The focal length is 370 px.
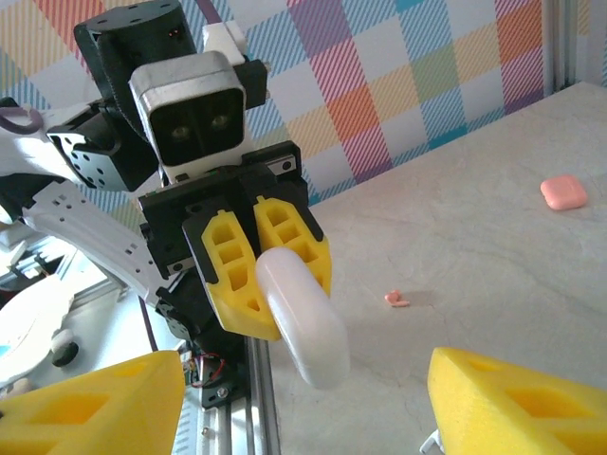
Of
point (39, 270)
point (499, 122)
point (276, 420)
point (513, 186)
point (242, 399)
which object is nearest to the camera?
point (276, 420)

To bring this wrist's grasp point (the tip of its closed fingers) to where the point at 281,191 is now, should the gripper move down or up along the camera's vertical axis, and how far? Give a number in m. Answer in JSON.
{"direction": "up", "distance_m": 0.054}

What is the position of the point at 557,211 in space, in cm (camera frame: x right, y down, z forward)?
(35.2, -2.3, 50.4)

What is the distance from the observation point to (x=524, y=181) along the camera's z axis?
570 millimetres

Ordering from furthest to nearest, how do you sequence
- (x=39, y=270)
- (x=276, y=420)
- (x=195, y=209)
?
(x=39, y=270)
(x=276, y=420)
(x=195, y=209)

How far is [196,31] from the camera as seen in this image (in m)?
0.574

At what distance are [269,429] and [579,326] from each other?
14.05 inches

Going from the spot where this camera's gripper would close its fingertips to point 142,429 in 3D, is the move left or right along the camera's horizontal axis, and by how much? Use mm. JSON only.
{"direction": "left", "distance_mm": 32}

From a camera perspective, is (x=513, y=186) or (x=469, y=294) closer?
(x=469, y=294)

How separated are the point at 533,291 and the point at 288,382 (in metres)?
0.315

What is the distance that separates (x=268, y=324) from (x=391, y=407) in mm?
306

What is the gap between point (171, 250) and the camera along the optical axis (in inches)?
8.25

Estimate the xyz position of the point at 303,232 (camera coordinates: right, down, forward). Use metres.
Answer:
(0.002, 0.002, 0.184)

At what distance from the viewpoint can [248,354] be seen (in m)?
0.532

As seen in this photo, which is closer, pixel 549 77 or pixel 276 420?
pixel 276 420

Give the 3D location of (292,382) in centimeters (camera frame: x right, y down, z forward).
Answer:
(-0.8, 19.5, 47.1)

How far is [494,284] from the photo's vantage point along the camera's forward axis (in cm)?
46.0

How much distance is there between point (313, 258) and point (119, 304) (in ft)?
2.370

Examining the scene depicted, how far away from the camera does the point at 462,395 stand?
0.246 ft

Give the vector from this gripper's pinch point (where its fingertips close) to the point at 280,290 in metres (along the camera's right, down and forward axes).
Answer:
(-0.009, -0.011, 0.050)

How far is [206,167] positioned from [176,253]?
52 millimetres

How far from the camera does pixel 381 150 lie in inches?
30.98

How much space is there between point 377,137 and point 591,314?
1.618 ft

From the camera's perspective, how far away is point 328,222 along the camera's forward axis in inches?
27.50

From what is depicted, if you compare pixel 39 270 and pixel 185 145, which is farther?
pixel 39 270

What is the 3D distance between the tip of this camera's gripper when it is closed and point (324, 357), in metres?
0.041

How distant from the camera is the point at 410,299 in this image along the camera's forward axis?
49.5cm
